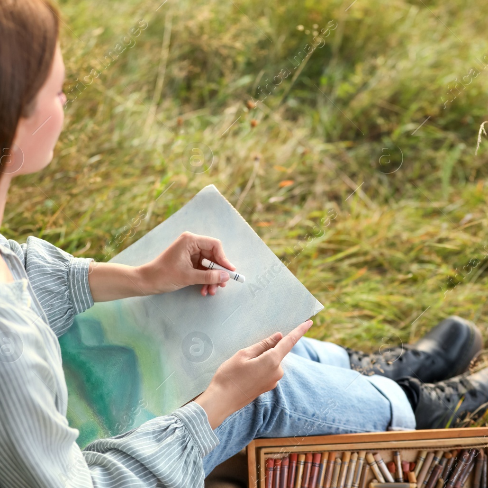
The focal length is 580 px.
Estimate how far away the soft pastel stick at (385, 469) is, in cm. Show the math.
Edge pixels: (374, 453), (391, 482)
Real size ≈ 7.5 cm
Size in pixels = √((391 - 374)² + (482 - 453)²) = 34 px
Depth = focal length · real size / size in pixels = 580 · 7.5 / 34 = 127.9 cm
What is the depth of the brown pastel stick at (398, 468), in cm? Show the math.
Edge pixels: (396, 450), (399, 482)
Real size ≈ 7.1 cm
Size in pixels = √((399 - 396)² + (482 - 450)²) = 32 px
Depth = focal length · real size / size in pixels = 580 · 7.1 / 32 = 128.7 cm
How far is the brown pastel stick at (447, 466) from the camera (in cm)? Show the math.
Edge pixels: (455, 449), (442, 482)
Real size ≈ 7.9 cm
Size in pixels = √((455 - 442)² + (482 - 449)²) = 35 px
Depth = focal length · real size / size in pixels = 580 · 7.9 / 35 = 130.9 cm
